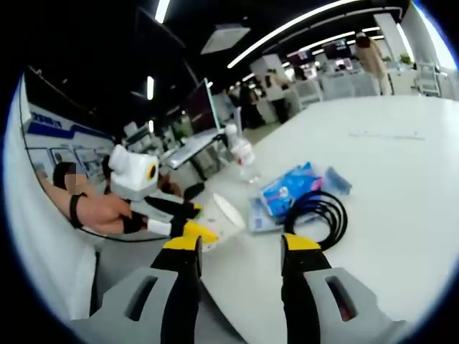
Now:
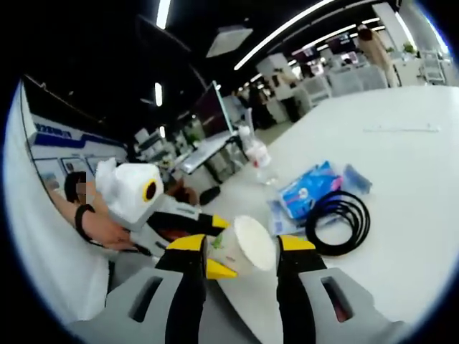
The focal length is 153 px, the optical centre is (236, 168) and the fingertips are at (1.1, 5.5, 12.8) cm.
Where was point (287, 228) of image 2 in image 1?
[266, 225]
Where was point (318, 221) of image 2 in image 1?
[297, 219]
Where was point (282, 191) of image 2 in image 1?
[264, 189]
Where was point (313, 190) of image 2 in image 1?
[294, 190]
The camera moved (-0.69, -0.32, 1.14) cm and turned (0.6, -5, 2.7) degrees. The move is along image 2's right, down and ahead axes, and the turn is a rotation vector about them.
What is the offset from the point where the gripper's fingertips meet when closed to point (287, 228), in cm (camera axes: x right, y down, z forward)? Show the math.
Same point in image 1: (266, 225)
Lens distortion: small
Corrected for the turn = (266, 225) rotated by (-0.6, 5, -2.7) degrees = (283, 226)
Shift in x = 283 - 287 = -4 px, too small to triangulate
Depth by eye: about 24.9 cm
Right of the camera: about 9.2 cm
Down from the camera: about 10.9 cm
Offset = (right, down, depth) - fingertips = (9.2, 10.9, 24.9) - (1.1, 5.5, 12.8) = (8.1, 5.4, 12.1) cm
Would closing now pinch that exact spot? no
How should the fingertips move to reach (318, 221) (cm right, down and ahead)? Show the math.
Same point in image 1: (297, 219)
Lens distortion: too large to triangulate
Depth by eye: about 22.2 cm
Right of the camera: about 14.1 cm
Down from the camera: about 9.1 cm
Offset = (right, down, depth) - fingertips = (14.1, 9.1, 22.2) - (1.1, 5.5, 12.8) = (13.0, 3.6, 9.4) cm
Would closing now pinch that exact spot? no
